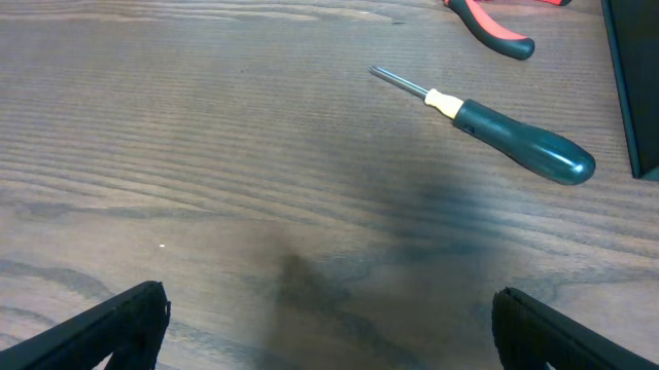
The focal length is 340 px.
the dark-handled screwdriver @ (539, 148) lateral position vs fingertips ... Right: 11.3 centimeters.
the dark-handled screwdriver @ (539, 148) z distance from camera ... 18.0 centimeters.
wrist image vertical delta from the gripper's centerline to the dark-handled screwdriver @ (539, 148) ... Up: 1.1 centimeters.
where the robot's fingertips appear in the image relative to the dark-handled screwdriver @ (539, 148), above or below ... Below.
